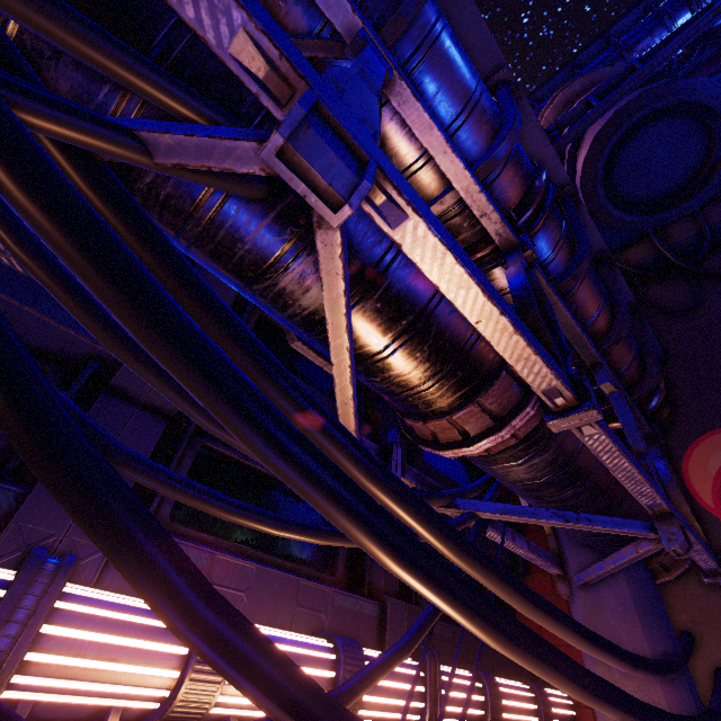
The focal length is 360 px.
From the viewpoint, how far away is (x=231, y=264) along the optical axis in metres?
2.26

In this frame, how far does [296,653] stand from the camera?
13.2 ft

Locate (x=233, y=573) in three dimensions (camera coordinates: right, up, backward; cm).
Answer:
(-155, -261, -440)

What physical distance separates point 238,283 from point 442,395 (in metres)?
1.80

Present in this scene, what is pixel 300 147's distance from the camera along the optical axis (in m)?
1.30

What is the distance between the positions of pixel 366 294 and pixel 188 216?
1.13m

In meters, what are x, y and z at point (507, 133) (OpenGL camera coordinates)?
(1.53, 2.36, -3.75)

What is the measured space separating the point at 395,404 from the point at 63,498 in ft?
8.42

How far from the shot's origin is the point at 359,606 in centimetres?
549

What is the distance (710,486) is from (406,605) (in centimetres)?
574

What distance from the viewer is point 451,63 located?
3605mm

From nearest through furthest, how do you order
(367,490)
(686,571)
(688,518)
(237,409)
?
1. (237,409)
2. (367,490)
3. (688,518)
4. (686,571)

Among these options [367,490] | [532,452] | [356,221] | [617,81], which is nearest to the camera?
[367,490]

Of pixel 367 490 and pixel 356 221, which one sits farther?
pixel 356 221

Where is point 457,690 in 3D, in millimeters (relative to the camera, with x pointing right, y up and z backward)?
(1478, -4999, -5469)

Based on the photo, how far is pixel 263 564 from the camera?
4762mm

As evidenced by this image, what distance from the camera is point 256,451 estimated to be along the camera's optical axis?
129 cm

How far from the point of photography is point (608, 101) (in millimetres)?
4965

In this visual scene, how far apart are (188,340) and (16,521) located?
3.50 meters

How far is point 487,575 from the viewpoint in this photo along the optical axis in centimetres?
233

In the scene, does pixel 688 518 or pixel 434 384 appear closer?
pixel 434 384

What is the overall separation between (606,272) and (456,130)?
13.4 feet

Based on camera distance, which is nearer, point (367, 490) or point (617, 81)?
point (367, 490)
